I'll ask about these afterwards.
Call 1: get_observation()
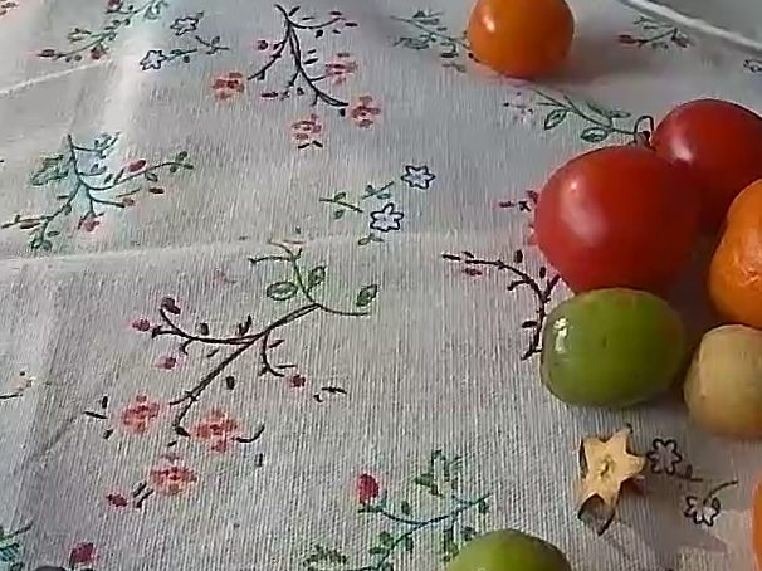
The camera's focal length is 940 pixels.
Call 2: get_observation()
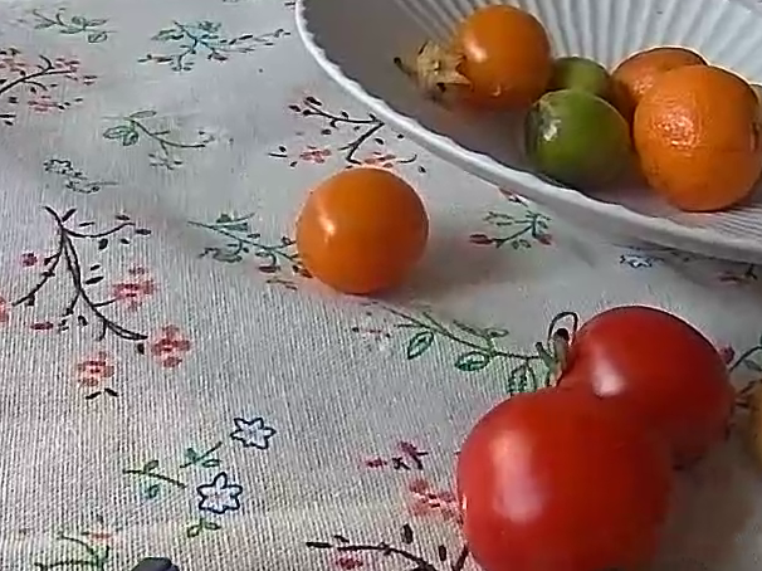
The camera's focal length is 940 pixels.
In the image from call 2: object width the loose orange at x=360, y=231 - 3.1 centimeters
